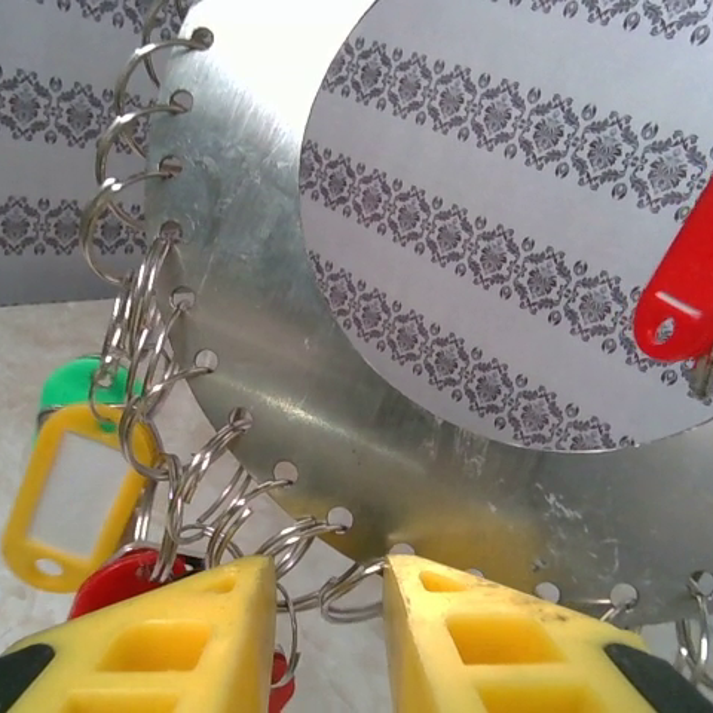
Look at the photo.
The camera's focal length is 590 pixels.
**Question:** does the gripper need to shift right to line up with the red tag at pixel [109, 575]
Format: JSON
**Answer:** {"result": false}

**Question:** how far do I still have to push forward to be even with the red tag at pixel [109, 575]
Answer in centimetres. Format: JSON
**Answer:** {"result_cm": 0.9}

